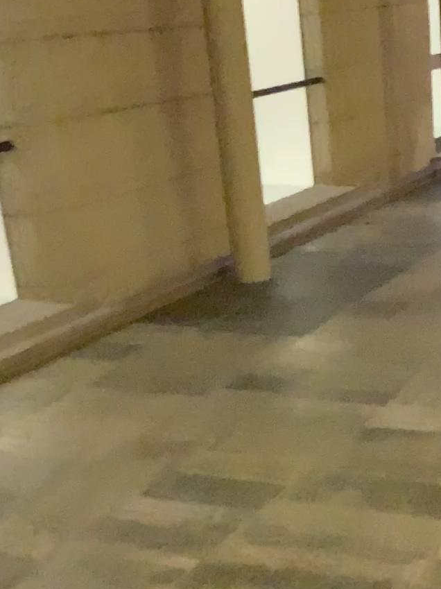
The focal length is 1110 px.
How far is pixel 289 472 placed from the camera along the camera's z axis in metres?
3.49

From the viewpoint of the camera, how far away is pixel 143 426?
13.5 ft

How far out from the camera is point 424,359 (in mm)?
4500

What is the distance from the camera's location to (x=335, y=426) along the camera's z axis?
3.87 m

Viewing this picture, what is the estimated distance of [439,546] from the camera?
9.48 feet

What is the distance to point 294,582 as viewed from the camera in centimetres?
278
